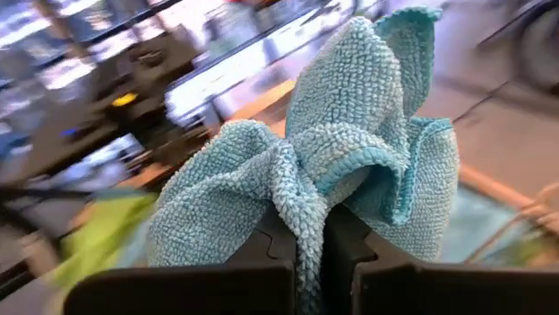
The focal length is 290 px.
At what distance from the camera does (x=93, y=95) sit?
3.387 ft

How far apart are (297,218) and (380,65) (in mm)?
56

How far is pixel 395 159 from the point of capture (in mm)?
88

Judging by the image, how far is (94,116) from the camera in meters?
1.113

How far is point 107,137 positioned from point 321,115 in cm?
115.1

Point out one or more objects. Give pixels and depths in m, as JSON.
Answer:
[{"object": "blue towel", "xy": [299, 196], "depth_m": 0.081}]

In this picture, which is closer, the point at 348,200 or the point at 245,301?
the point at 245,301

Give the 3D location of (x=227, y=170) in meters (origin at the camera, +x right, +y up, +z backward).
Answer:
(-0.020, -0.005, -0.114)

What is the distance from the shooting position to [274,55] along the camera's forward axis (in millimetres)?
3339

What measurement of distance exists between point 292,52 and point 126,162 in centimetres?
302.2

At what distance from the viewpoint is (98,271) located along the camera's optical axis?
56.0 cm

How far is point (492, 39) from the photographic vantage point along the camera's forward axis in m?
2.235

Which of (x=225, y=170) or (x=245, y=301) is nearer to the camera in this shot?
(x=245, y=301)

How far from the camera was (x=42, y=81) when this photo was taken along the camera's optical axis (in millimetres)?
2895

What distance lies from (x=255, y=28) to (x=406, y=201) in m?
3.752

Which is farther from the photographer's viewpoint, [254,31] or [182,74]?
[254,31]

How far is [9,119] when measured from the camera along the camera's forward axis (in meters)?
2.732

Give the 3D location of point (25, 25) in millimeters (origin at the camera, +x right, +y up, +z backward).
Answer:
(-2358, 1222, -2700)
